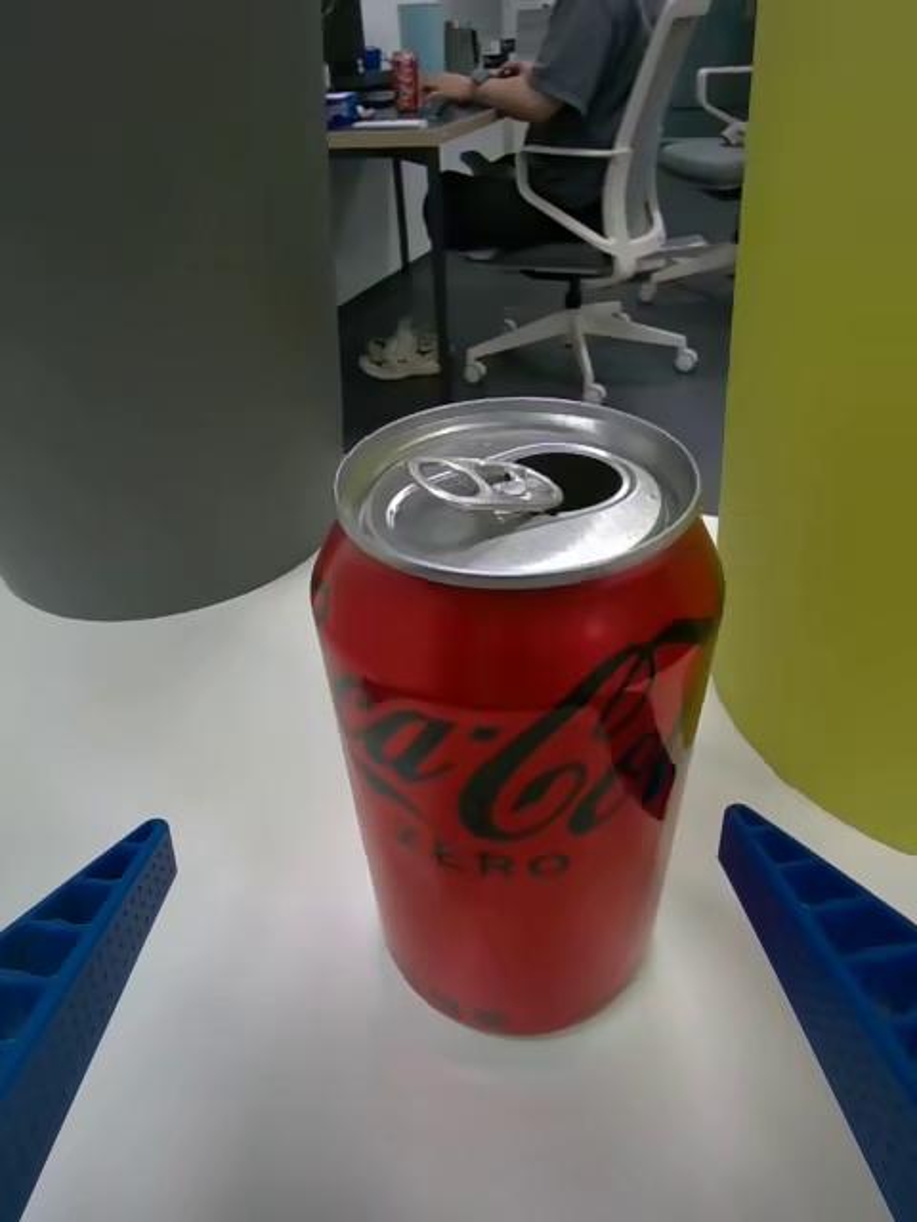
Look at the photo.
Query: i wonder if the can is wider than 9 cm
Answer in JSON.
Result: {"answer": false}
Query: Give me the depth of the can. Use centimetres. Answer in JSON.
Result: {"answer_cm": 9.9}
